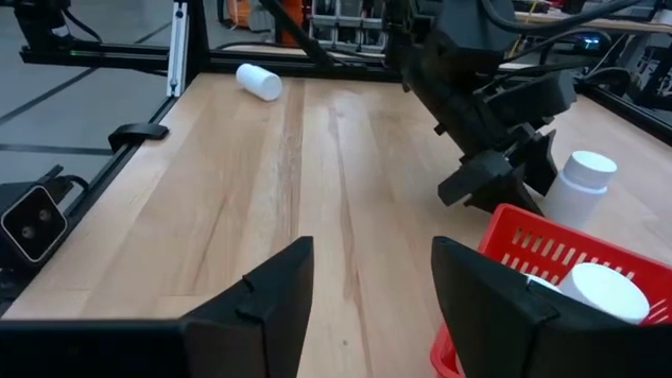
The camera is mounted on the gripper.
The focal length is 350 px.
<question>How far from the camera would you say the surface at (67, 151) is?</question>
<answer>Roughly 1841 millimeters from the viewpoint.</answer>
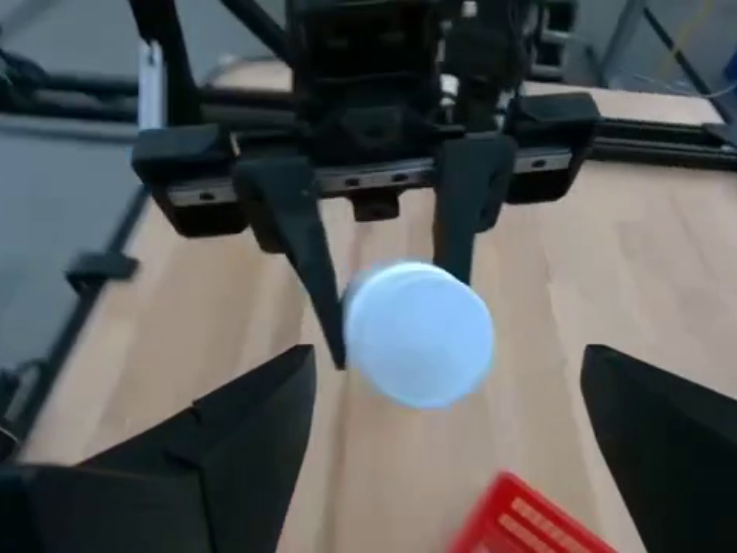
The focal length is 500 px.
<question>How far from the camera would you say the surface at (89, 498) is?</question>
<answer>Roughly 42 millimeters from the viewpoint.</answer>
